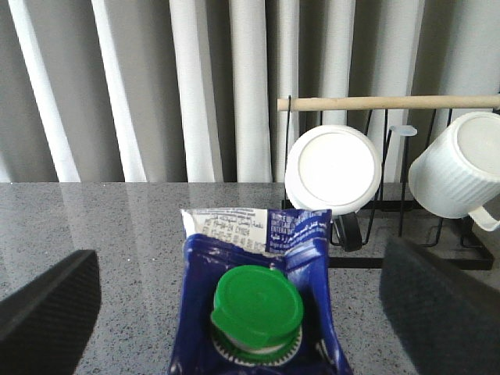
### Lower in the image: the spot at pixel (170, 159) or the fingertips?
The fingertips

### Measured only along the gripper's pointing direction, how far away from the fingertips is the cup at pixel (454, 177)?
23.6 centimeters

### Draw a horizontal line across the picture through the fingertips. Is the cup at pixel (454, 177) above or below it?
Above

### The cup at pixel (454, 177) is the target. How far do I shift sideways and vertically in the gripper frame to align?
Right 19.3 centimeters, down 6.0 centimeters

